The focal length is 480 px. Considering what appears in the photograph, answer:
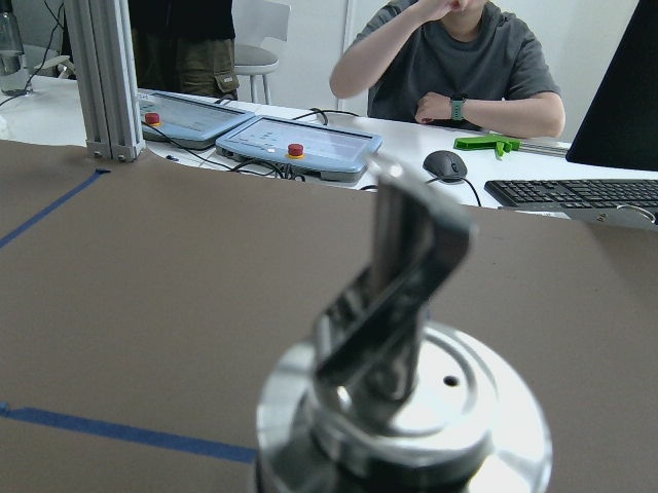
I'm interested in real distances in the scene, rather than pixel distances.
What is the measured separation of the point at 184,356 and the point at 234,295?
8.0 cm

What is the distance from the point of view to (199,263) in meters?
0.452

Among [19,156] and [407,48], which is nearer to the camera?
[19,156]

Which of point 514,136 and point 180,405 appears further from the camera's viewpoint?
point 514,136

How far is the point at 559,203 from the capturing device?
837 millimetres

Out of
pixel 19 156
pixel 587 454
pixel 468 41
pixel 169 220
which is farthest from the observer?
pixel 468 41

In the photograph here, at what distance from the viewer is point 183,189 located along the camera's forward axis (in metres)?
0.578

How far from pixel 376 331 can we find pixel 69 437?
0.766ft

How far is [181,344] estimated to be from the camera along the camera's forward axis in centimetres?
35.9

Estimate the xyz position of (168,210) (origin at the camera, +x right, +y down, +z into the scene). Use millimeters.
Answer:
(-182, -39, 533)

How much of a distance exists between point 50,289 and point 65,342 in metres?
0.072

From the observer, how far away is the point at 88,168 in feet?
1.959

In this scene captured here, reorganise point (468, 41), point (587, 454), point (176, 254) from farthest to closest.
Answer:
point (468, 41), point (176, 254), point (587, 454)

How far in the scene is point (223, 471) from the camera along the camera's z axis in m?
0.276

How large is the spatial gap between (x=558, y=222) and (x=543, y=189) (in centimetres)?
32.3

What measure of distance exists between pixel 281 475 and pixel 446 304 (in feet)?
0.979

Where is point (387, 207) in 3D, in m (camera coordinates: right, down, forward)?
(0.017, -0.011, 0.146)

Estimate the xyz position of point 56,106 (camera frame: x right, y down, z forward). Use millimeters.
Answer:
(-646, -327, 1117)

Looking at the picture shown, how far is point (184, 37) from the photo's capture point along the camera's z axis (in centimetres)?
148.9

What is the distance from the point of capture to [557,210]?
0.817 meters

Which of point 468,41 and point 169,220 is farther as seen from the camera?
point 468,41

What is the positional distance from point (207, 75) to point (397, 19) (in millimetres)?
767

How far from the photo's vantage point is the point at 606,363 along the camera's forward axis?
386 millimetres
